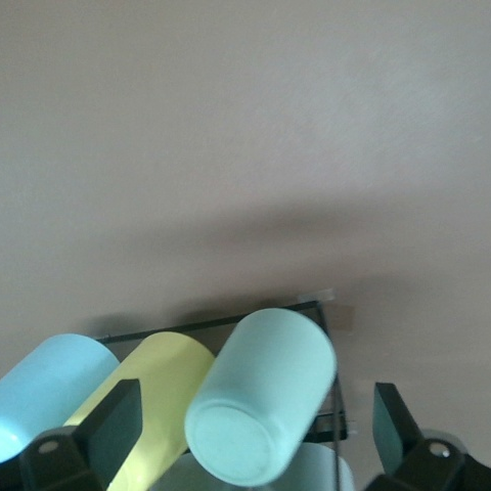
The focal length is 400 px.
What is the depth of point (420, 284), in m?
0.33
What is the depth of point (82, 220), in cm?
34.4
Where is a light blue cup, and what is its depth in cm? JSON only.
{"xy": [251, 413], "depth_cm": 18.9}
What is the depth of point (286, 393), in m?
0.20
